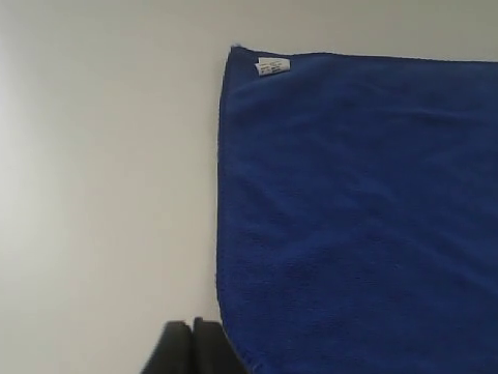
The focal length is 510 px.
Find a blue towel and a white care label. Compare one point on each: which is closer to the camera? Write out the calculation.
Blue towel: at (367, 261), depth: about 33.7 cm
White care label: at (267, 64), depth: about 44.4 cm
Depths: 33.7 < 44.4
Answer: blue towel
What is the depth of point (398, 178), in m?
0.377
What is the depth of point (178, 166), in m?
0.394
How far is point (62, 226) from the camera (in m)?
0.363
